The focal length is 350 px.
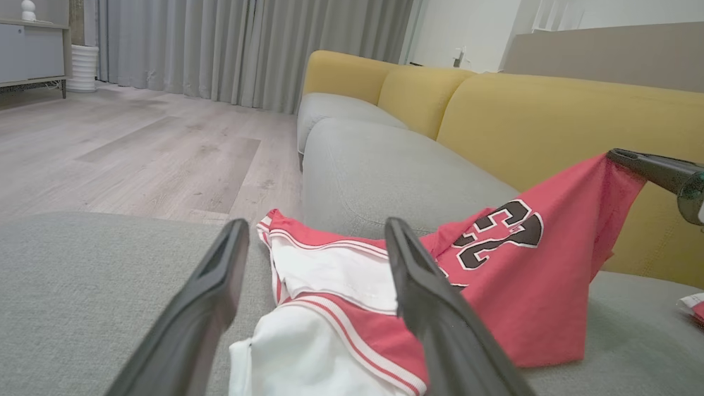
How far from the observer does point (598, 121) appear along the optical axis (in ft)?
2.863

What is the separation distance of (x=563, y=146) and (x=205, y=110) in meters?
2.737

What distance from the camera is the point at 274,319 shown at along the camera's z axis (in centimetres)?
20.5

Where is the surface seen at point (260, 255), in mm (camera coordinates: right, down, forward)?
(-96, 61, 357)

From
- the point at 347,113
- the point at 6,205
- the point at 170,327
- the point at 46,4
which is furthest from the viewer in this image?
the point at 46,4

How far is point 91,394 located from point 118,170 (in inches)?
57.71

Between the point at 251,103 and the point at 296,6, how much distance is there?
103.3cm

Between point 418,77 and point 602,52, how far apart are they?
0.946 metres

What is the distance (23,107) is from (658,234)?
293.1 centimetres

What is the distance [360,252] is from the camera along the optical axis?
13.33 inches

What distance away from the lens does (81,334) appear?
21.4 centimetres

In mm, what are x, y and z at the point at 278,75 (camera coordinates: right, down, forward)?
(-749, -1255, 3463)

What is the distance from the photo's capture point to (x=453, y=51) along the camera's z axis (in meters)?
2.395

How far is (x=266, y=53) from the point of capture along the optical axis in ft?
11.085

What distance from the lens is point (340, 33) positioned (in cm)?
342.3

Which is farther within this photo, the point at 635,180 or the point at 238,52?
the point at 238,52

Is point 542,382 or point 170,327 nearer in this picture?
point 170,327

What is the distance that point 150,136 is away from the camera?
6.157 feet

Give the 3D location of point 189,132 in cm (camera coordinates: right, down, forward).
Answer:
(-103.5, -41.8, 210.8)

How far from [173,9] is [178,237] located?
3.596 meters

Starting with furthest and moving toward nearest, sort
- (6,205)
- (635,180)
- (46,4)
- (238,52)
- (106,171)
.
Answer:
(238,52) > (46,4) > (106,171) > (6,205) > (635,180)

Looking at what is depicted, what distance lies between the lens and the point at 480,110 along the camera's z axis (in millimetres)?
1394

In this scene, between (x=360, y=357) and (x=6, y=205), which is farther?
(x=6, y=205)
